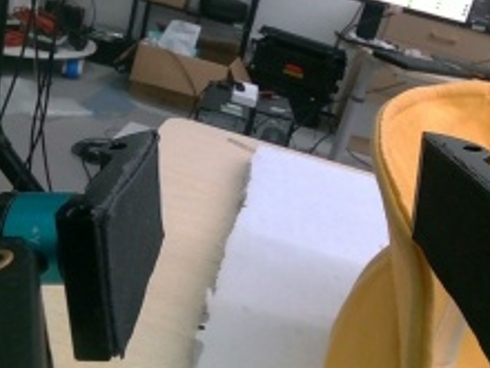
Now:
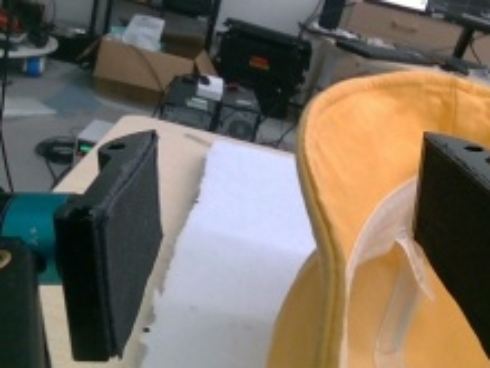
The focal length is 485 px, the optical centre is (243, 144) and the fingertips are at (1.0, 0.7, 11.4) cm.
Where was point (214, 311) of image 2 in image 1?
[265, 312]
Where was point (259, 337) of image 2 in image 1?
[310, 341]
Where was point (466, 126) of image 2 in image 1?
out of view
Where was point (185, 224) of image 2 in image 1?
[234, 226]
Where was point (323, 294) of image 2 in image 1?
[400, 296]
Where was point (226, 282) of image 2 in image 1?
[275, 284]
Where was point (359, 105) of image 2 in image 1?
[425, 114]
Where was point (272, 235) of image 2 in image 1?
[319, 240]
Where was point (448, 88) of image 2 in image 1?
out of view
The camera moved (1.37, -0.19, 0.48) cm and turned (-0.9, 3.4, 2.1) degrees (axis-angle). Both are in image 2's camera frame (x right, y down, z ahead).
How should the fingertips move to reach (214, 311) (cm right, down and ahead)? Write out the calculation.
Same point in image 1: (265, 312)
Lens distortion: small
Corrected for the turn = (265, 312) rotated by (0.9, -3.4, -2.1) degrees = (242, 303)
Shift in x = 242 − 214 = 28 px
Pixels from centre = 242 − 243 = -1 px
Depth = (focal length × move right − pixels from centre × move ahead) ÷ shift = (485 × 1.37 − (-1) × 0.48) ÷ 28 = (664.45 − (-0.48)) ÷ 28 = 664.93 ÷ 28 = 23.7 cm
Right of the camera = (x − centre x) × depth ÷ focal length = (214 − 243) × 23.7 ÷ 485 = -1.4 cm
Down from the camera = (y − centre y) × depth ÷ focal length = (311 − 144) × 23.7 ÷ 485 = 8.2 cm
From the fingertips = (right, down, depth) − fingertips = (-1.4, 8.2, 23.7) − (1.0, 0.7, 11.4) = (-2.4, 7.5, 12.3) cm
Between the fingers? no
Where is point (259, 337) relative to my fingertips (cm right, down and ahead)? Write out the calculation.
Same point in image 1: (310, 341)
Lens distortion: small
Corrected for the turn = (310, 341) rotated by (0.9, -3.4, -2.1) degrees = (287, 329)
Shift in x = 287 − 259 = 28 px
Pixels from centre = 287 − 243 = 44 px
Depth = (focal length × move right − pixels from centre × move ahead) ÷ shift = (485 × 1.37 − 44 × 0.48) ÷ 28 = (664.45 − 21.12) ÷ 28 = 643.33 ÷ 28 = 23.0 cm
Right of the camera = (x − centre x) × depth ÷ focal length = (259 − 243) × 23.0 ÷ 485 = 0.8 cm
Down from the camera = (y − centre y) × depth ÷ focal length = (337 − 144) × 23.0 ÷ 485 = 9.2 cm
From the fingertips = (right, down, depth) − fingertips = (0.8, 9.2, 23.0) − (1.0, 0.7, 11.4) = (-0.2, 8.5, 11.6) cm
Between the fingers? no
